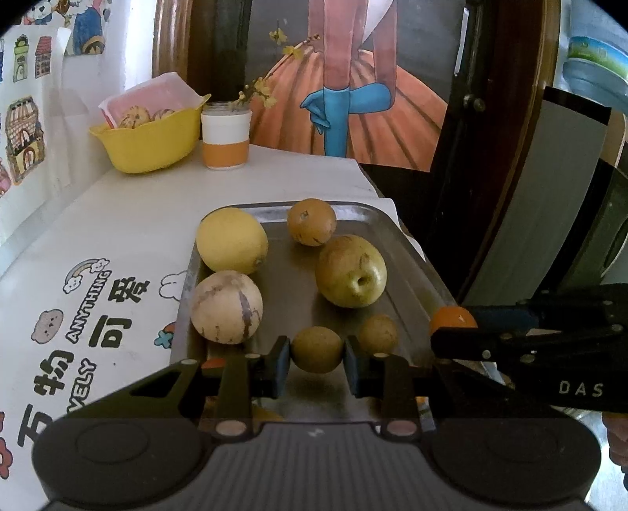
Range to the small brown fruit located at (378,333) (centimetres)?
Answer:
Roughly 17.9 cm from the viewpoint.
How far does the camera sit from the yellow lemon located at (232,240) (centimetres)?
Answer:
Maybe 21.2 cm.
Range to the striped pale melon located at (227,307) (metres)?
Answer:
0.163 m from the camera.
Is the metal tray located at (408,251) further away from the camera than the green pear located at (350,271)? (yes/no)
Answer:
Yes.
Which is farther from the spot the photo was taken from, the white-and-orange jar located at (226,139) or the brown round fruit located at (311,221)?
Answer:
Farther: the white-and-orange jar
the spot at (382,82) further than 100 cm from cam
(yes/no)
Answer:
No.
